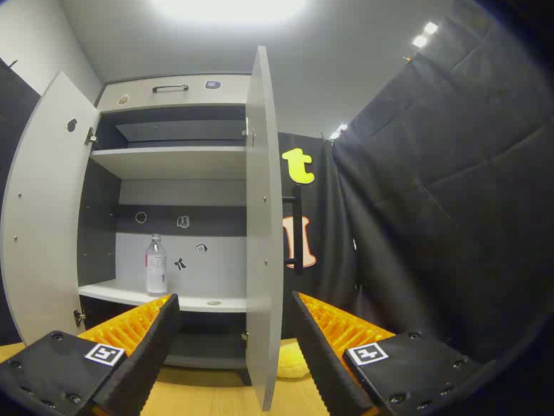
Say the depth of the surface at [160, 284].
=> 520 mm
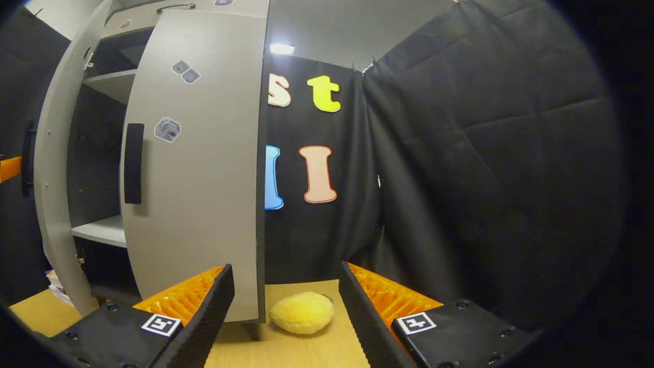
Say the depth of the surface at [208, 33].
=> 297 mm
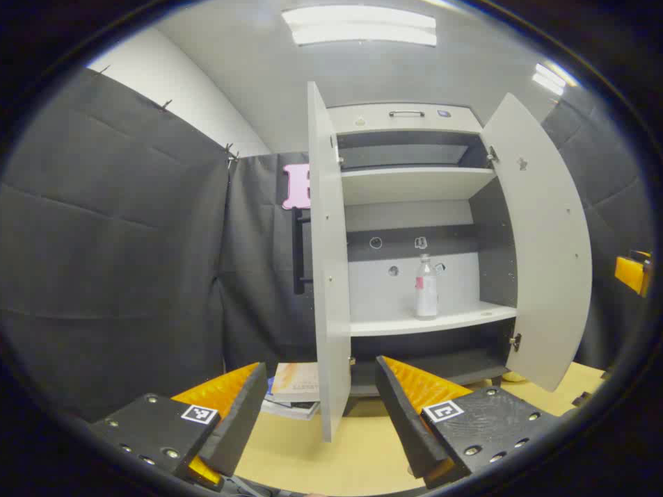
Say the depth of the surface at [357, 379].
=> 675 mm
